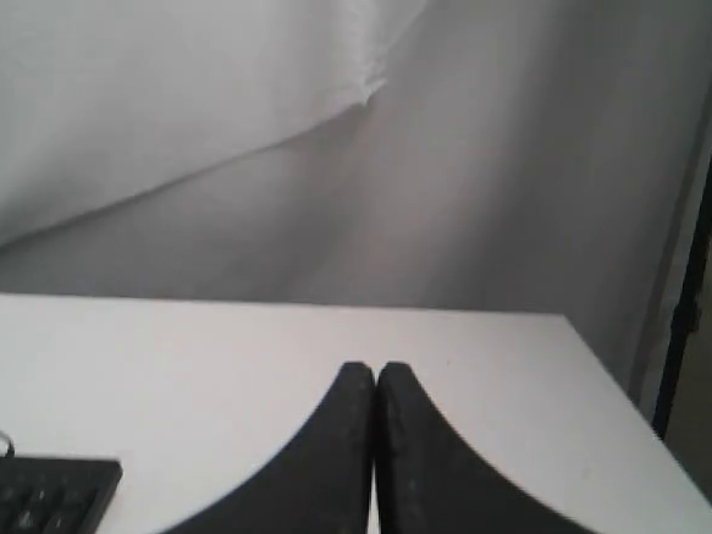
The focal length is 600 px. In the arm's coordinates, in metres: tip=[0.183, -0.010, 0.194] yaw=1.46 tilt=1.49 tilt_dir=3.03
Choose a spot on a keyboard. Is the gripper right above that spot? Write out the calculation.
Keyboard: at (42, 506)
Spot straight below the gripper: below the picture
Gap right in the picture ≈ -0.183 m
Gap up in the picture ≈ 0.178 m
Picture right, in the arm's axes = (cos(yaw), sin(yaw)) = (cos(1.46), sin(1.46)) = (0.111, 0.994)
Picture up, in the arm's axes = (-sin(yaw), cos(yaw)) = (-0.994, 0.111)
Move = gap right * picture right + gap up * picture up = -0.183 * (0.111, 0.994) + 0.178 * (-0.994, 0.111) = (-0.197, -0.162) m
New position = tip + move = (0.183, -0.010) + (-0.197, -0.162) = (-0.014, -0.172) m
Distance to move = sqrt((-0.197)^2 + (-0.162)^2) = 0.255 m
Lined up (within 0.02 m)? 0.255 >= 0.02, so no
